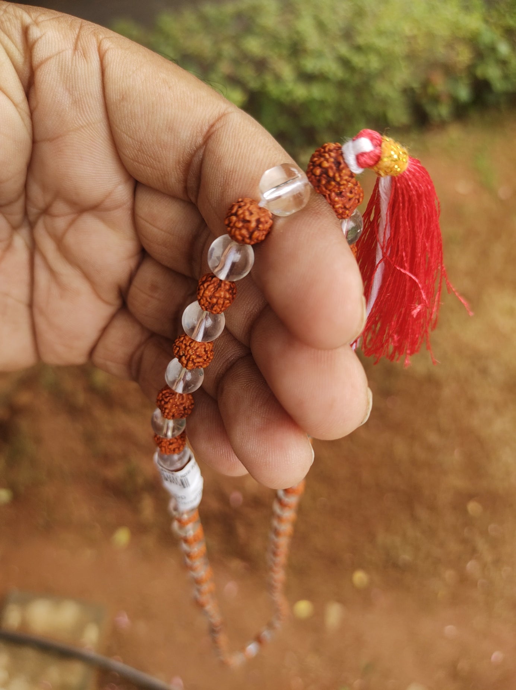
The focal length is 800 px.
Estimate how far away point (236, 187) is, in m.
0.163
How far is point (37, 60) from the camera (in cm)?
17.9
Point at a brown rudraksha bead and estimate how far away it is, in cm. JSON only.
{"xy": [335, 179], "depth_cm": 15.4}
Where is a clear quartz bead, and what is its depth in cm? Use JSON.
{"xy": [284, 189], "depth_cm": 15.1}
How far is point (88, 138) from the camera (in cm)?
18.3
